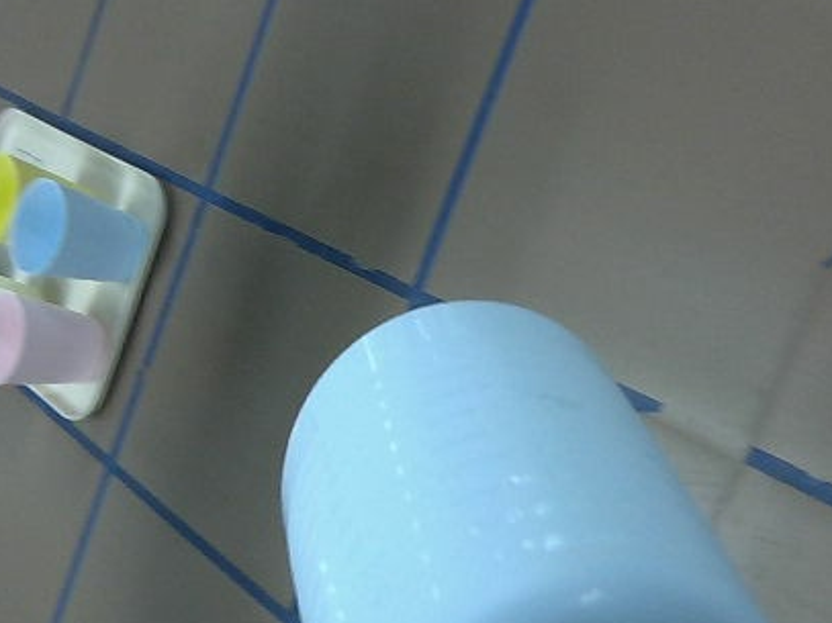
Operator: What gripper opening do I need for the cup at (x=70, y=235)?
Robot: 2.6 inches.
